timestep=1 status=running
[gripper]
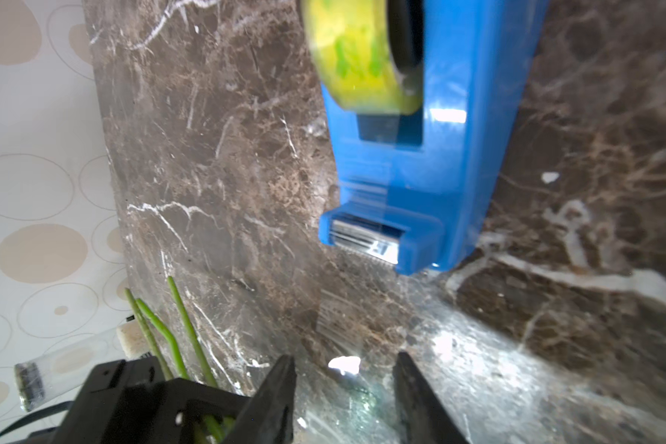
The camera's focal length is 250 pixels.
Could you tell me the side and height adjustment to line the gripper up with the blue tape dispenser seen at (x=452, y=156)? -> Lining the jaws up with the blue tape dispenser seen at (x=452, y=156) requires a translation of 2.9 centimeters to the right and 7.2 centimeters up.
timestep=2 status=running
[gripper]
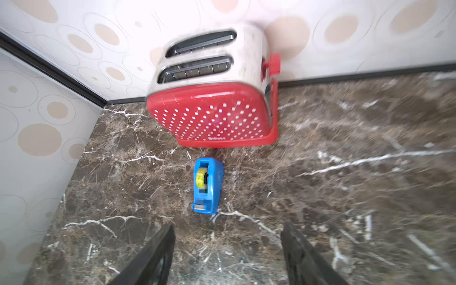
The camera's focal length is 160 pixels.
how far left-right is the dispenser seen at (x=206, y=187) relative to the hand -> Relative to the jaws, the side-to-side position of the dispenser seen at (x=206, y=187) is 4.9 centimeters to the left.
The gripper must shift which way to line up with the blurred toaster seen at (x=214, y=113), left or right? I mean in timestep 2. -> To reach the blurred toaster seen at (x=214, y=113), the hand has to go left.
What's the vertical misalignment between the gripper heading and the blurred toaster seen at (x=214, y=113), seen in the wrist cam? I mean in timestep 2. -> In the gripper's frame, the blurred toaster seen at (x=214, y=113) sits relative to its pointing line, up or down, at 0.1 centimeters up.
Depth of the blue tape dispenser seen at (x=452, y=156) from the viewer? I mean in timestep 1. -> The blue tape dispenser seen at (x=452, y=156) lies at roughly 6.9 centimeters from the camera.
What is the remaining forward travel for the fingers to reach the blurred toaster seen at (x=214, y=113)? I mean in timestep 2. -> Projected onto the approach axis, the distance from the fingertips to the blurred toaster seen at (x=214, y=113) comes to 21.6 centimeters.
